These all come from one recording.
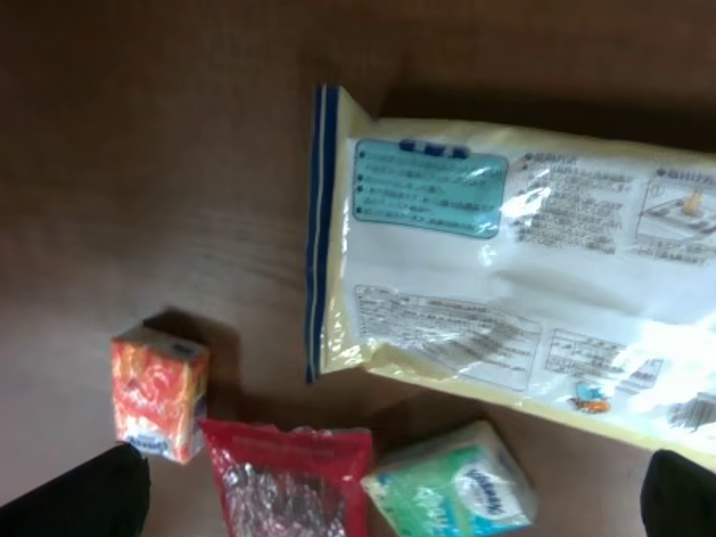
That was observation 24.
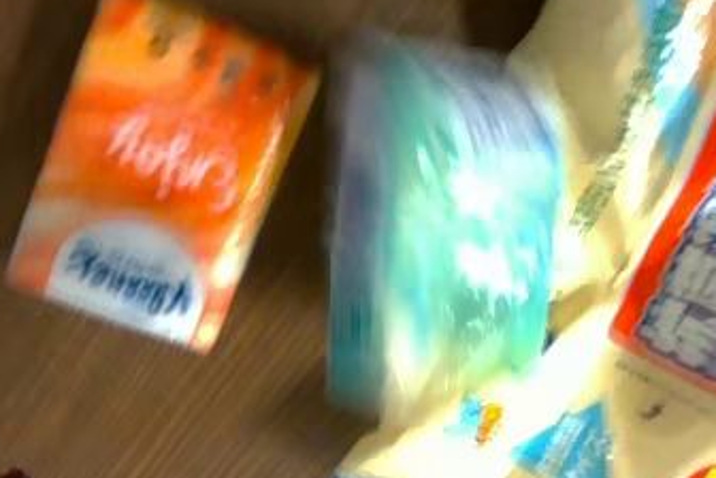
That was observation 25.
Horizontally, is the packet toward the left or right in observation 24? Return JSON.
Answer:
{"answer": "right"}
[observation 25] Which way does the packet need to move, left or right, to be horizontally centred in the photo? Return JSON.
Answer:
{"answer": "right"}
